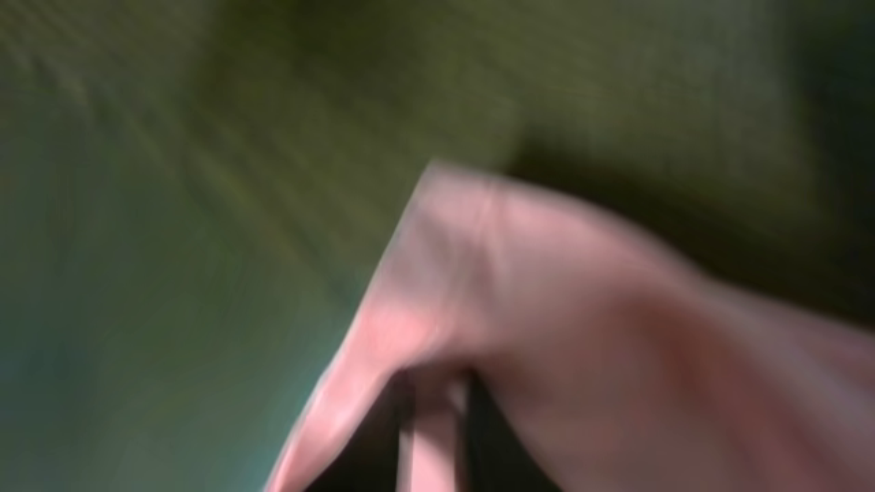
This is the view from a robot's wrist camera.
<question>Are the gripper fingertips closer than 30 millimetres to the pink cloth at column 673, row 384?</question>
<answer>no</answer>
